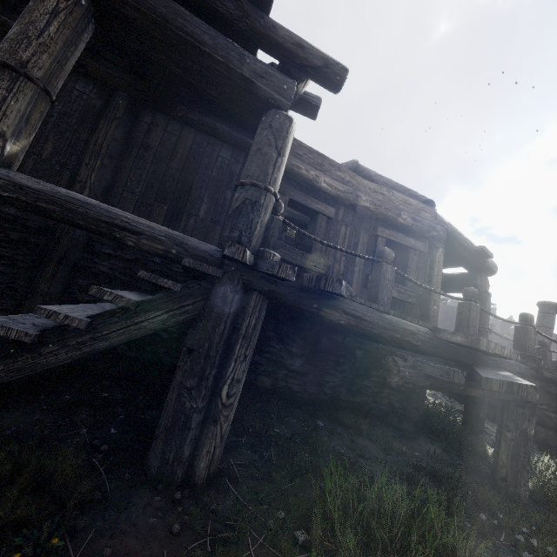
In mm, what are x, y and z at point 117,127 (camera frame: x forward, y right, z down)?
(4453, -2581, -2414)

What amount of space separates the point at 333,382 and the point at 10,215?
6021 millimetres

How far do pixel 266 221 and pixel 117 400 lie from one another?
2.77 m

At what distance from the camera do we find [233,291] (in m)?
2.67

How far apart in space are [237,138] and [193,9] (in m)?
2.07

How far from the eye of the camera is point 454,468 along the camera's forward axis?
4.25 meters

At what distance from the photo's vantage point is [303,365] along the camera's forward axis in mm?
5367

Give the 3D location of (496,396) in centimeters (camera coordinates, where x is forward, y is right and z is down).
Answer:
(377, 295, 160)

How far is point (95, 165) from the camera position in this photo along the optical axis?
4297 mm

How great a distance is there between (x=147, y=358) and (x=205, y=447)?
238cm

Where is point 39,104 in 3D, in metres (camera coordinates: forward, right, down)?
(2.47, -2.12, -1.54)

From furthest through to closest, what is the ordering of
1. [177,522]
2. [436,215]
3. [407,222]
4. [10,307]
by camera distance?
1. [436,215]
2. [407,222]
3. [10,307]
4. [177,522]

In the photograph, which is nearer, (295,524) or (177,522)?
(177,522)

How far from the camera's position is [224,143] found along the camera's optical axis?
17.1ft

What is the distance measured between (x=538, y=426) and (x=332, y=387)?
6.11 metres

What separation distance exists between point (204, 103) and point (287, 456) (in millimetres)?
5805

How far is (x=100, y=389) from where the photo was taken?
11.8ft

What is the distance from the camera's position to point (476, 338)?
299cm

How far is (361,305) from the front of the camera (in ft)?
10.7

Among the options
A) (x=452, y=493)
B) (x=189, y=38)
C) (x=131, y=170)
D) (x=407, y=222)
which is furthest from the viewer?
(x=407, y=222)

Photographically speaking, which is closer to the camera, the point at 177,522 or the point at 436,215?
the point at 177,522

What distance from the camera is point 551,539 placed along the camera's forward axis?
3217 mm

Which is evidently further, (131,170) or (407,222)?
(407,222)
